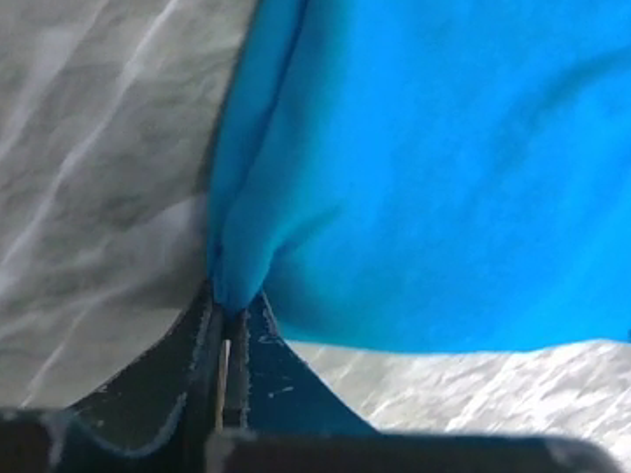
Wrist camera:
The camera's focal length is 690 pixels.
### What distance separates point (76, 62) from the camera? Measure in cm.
10.8

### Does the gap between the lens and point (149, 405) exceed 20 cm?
nope

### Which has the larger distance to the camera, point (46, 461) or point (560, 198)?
point (560, 198)

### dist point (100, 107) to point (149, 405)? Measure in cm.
5.7

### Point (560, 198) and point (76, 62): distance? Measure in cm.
13.9

